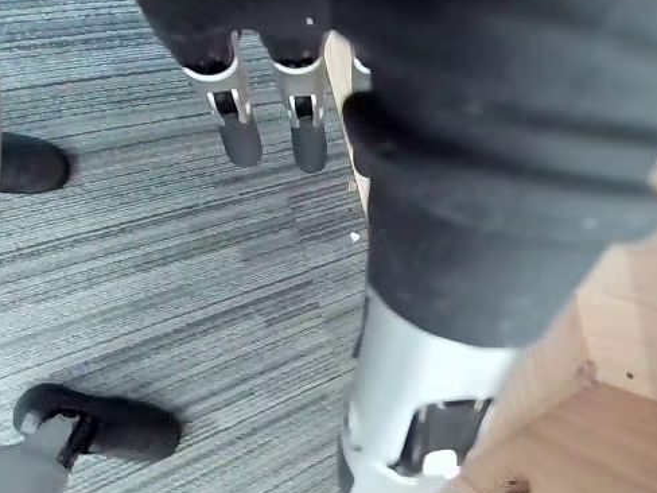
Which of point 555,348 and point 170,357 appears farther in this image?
point 555,348

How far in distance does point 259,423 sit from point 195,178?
0.369 m

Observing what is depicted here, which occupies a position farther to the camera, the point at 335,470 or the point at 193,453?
the point at 335,470

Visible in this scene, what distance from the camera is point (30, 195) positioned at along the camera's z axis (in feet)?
1.701

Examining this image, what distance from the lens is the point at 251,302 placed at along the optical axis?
2.016 feet

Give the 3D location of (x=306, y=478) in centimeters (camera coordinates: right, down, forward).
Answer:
(-3.3, 36.2, 65.0)

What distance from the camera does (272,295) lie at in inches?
24.61

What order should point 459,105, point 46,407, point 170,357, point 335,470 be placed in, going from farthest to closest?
point 335,470 > point 170,357 > point 46,407 > point 459,105

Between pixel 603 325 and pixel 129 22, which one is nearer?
pixel 129 22

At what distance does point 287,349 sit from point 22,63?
49.7cm

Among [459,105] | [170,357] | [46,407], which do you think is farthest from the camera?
[170,357]

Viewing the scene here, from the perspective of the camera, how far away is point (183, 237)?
58.0cm

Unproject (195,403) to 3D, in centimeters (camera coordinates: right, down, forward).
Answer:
(-18.3, 21.8, 59.0)

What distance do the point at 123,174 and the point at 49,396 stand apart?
0.281 m

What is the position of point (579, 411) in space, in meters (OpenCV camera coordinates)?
(0.434, 0.284, 0.687)

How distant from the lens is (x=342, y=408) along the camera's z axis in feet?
2.206

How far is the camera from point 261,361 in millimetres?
622

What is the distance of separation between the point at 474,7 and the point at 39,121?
61.9 cm

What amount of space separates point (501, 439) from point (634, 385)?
0.257 metres

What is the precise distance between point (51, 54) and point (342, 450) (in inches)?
24.67

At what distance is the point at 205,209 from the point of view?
58.8cm

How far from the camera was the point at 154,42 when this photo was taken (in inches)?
22.08

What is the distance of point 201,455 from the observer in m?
0.596
